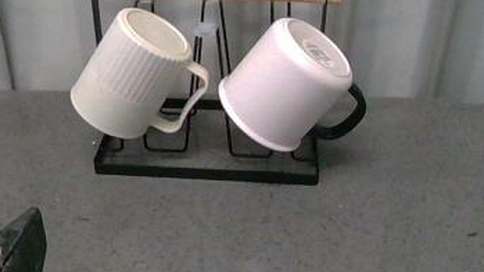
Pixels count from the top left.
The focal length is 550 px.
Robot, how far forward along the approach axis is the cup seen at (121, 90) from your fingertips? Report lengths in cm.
34.5 centimetres
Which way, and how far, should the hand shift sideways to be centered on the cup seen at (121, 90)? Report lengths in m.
0.092 metres to the left
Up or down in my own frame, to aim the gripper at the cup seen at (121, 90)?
down
